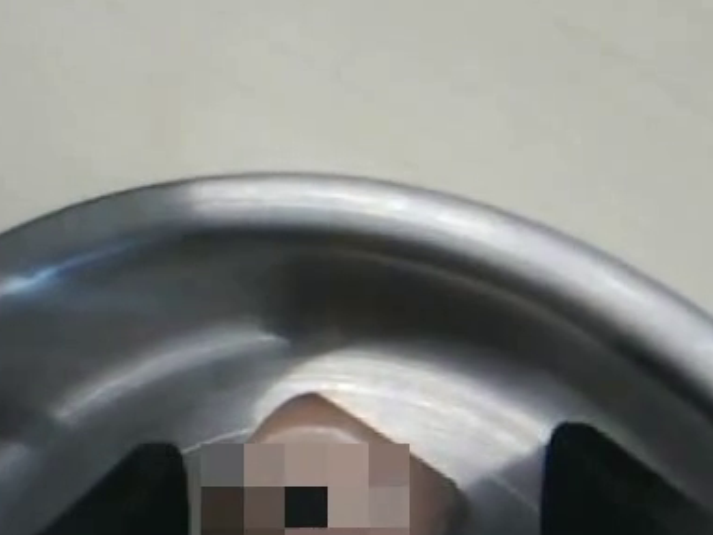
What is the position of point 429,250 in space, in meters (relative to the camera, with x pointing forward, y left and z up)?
(0.120, -0.009, 0.002)

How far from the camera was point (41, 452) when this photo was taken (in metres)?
0.15

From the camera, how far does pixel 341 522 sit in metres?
0.13

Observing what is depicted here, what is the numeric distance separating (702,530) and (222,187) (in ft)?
0.23

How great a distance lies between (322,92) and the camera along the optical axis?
17.1 cm

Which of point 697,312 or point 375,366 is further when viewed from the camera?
point 375,366

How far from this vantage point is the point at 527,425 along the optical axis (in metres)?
0.15

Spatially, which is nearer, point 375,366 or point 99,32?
point 375,366

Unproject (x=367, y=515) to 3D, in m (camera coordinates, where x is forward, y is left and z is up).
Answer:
(0.128, -0.002, -0.035)

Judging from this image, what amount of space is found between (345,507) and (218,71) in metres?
0.09

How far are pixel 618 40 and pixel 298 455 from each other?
0.09 m

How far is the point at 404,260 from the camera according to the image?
12.3 cm

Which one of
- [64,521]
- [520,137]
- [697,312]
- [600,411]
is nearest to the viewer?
[64,521]

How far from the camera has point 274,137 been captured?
17.0cm

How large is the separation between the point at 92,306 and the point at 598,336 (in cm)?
7.2

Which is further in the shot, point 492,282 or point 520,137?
point 520,137

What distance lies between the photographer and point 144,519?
95 mm

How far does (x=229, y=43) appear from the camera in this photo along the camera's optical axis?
176 mm

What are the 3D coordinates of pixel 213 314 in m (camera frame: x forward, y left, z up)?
(0.149, 0.023, -0.008)

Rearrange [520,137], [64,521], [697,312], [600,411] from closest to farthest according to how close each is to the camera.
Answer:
1. [64,521]
2. [697,312]
3. [600,411]
4. [520,137]

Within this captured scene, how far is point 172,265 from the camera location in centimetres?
13.1

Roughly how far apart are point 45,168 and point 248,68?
4.4cm
